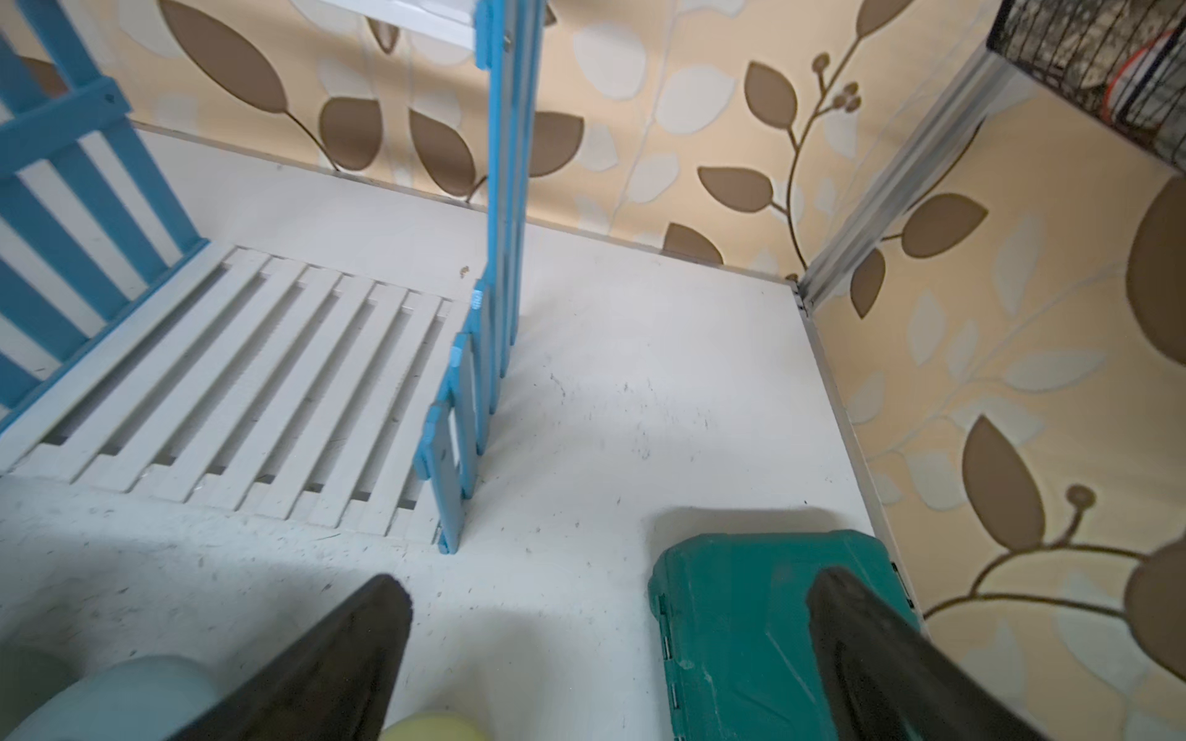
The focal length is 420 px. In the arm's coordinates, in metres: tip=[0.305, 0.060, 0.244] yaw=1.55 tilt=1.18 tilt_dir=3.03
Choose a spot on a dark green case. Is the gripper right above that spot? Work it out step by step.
Dark green case: pixel (731, 585)
Going straight down, the gripper lands at: (522, 692)
Gap right in the image ≈ 0.130 m
Gap up in the image ≈ 0.056 m
Image right, in the arm's axes = (cos(yaw), sin(yaw)) = (cos(1.55), sin(1.55)) = (0.021, 1.000)
Image up, in the arm's axes = (-sin(yaw), cos(yaw)) = (-1.000, 0.021)
Move = gap right · image right + gap up · image up = 0.130 · (0.021, 1.000) + 0.056 · (-1.000, 0.021) = (-0.053, 0.131) m
Goal = tip + move = (0.305, 0.060) + (-0.053, 0.131) = (0.252, 0.191) m
Length of the move = √((-0.053)² + 0.131²) = 0.141 m
Lined up (within 0.02 m)? 0.141 ≥ 0.02, so no
